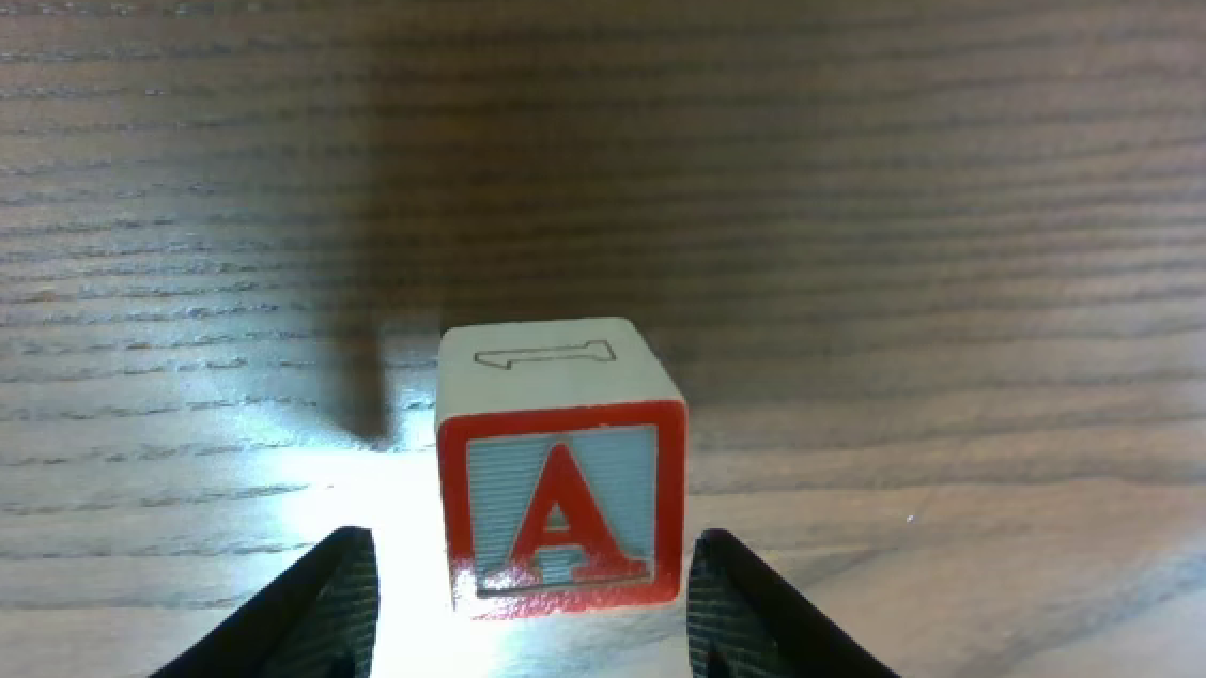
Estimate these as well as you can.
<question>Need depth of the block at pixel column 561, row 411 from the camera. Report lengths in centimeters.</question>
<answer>8.0 centimeters</answer>
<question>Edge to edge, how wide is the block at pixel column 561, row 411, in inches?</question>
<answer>1.1 inches</answer>
